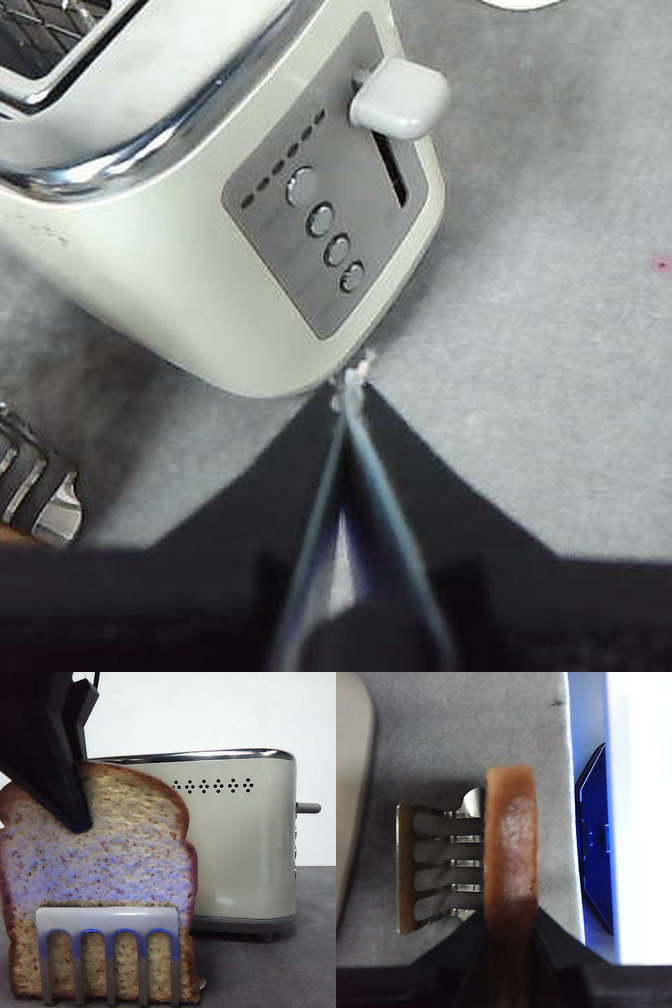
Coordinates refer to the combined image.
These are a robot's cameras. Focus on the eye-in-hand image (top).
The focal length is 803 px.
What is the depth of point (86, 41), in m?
0.248
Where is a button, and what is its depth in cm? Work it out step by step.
Position in the image: (401, 99)
Opposite edges: (360, 86), (441, 113)
Span in the image = √((441 − 360)² + (113 − 86)²) = 85 px
Actual span ≈ 2.9 cm
Distance from the camera = focal length × actual span ÷ span in the image = 803 × 2.9 ÷ 85 = 27.4 cm
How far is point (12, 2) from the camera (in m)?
0.314
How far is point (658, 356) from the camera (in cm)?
33.5
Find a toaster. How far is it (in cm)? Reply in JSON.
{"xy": [134, 48], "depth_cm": 24.0}
